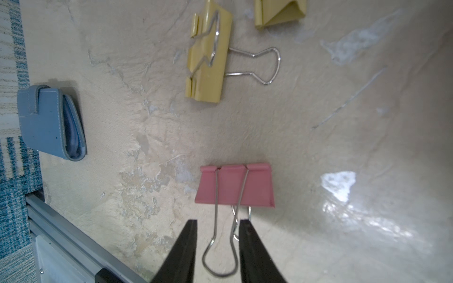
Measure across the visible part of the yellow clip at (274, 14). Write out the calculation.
Actual size ~ 2.6 cm
Edge pixels: (254, 14), (305, 14)
Apparent size = 305 - 254 = 51 px
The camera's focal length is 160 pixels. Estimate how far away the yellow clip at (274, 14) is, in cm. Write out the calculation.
Depth = focal length * actual size / apparent size = 160 * 2.6 / 51 = 8.2 cm
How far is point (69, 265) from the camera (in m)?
0.255
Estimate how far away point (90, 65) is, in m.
0.158
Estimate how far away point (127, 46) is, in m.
0.135
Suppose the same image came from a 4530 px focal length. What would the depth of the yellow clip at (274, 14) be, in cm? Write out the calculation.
Depth = focal length * actual size / apparent size = 4530 * 2.6 / 51 = 230.9 cm
